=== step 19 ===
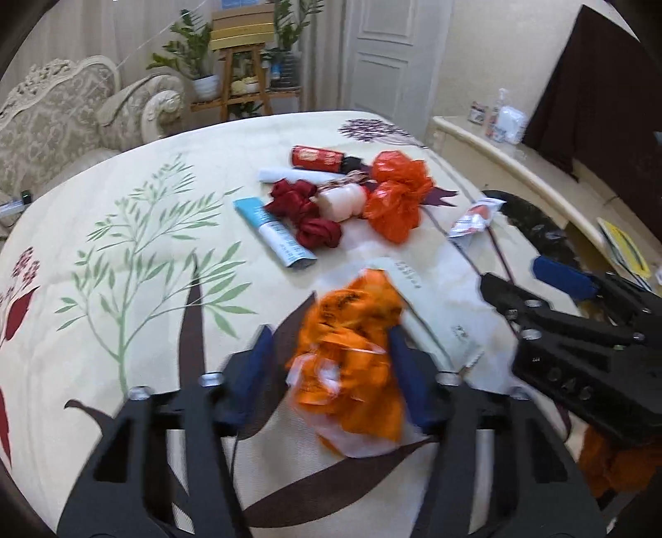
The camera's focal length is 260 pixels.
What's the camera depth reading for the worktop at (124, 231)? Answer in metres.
0.177

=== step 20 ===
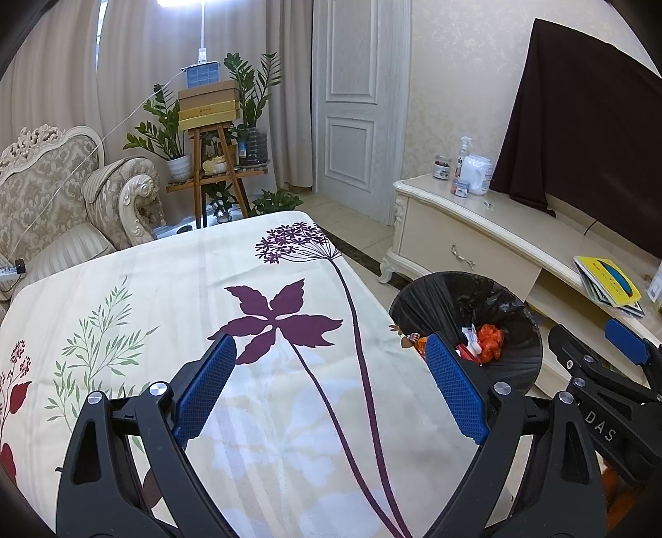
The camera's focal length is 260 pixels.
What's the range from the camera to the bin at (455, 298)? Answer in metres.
0.452

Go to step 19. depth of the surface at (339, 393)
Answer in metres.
0.086

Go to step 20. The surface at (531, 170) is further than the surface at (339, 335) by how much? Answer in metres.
0.570

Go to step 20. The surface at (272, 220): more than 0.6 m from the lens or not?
no

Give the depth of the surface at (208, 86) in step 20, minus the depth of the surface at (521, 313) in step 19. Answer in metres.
0.768

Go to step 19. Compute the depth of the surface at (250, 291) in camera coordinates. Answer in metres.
0.151

